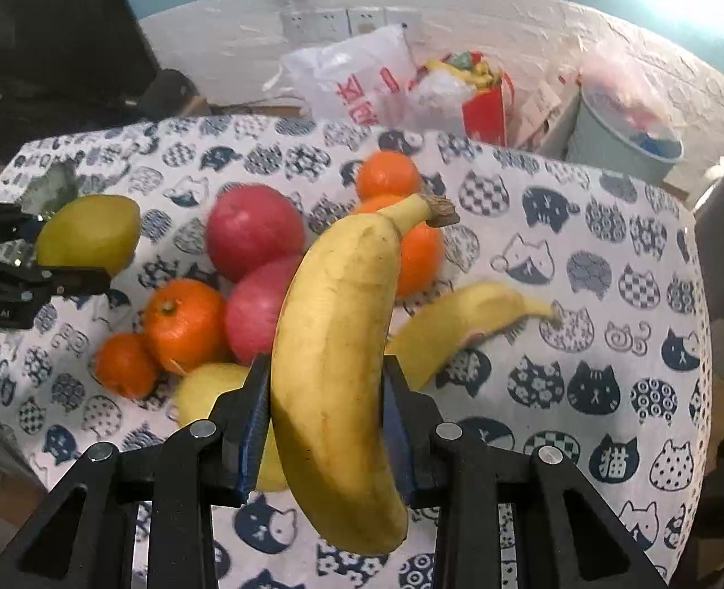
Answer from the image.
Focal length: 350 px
z offset the cat-print tablecloth at (593, 308) from the pear at (89, 235) ... 5.2 cm
the spot at pixel (206, 412)/the spot at pixel (231, 324) farther from lens ... The spot at pixel (231, 324)
depth order the spot at pixel (558, 216) vs the yellow banana at (340, 382) - farther ... The spot at pixel (558, 216)
camera depth of the spot at pixel (101, 268) ... 17.0 cm
